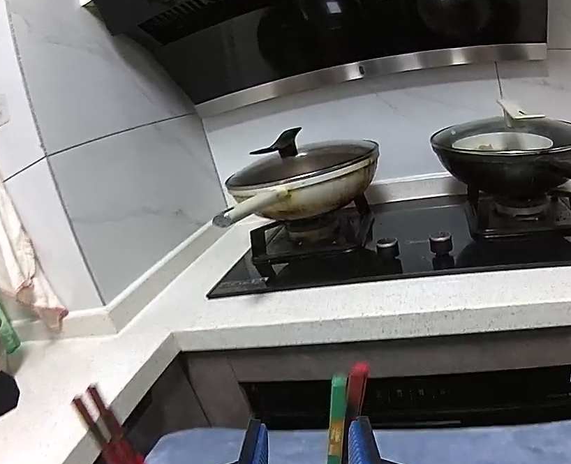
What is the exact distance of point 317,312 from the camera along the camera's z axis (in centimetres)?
63.0

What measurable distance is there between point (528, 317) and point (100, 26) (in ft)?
3.225

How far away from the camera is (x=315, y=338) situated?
24.40 inches

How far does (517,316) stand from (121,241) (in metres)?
0.713

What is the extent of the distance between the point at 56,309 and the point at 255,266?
41.0 cm

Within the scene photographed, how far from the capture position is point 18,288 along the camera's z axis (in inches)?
27.11

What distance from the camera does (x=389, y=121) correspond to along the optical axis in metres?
1.046

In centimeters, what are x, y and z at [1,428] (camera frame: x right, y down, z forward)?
(-47.0, 28.6, 53.5)

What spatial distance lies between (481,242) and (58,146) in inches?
30.09

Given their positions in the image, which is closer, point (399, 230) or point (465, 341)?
point (465, 341)

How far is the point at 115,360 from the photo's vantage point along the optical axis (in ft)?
2.132

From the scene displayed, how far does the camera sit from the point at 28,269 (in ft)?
2.352

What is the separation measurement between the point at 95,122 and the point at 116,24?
23.5 cm

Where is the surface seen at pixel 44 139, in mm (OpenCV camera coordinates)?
(-418, -183, 667)

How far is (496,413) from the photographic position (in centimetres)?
58.4

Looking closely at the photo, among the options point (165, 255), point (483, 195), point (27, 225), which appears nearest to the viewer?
point (27, 225)

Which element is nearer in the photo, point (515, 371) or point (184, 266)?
point (515, 371)

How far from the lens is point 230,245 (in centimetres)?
107.0

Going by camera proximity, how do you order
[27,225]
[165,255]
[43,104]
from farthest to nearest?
[165,255], [27,225], [43,104]

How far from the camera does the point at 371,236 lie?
2.837 feet

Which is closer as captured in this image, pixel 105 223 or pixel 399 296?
pixel 399 296

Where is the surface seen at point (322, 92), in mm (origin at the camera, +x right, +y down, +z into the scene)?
(90, -362, 1072)

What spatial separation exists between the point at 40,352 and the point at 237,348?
0.452m
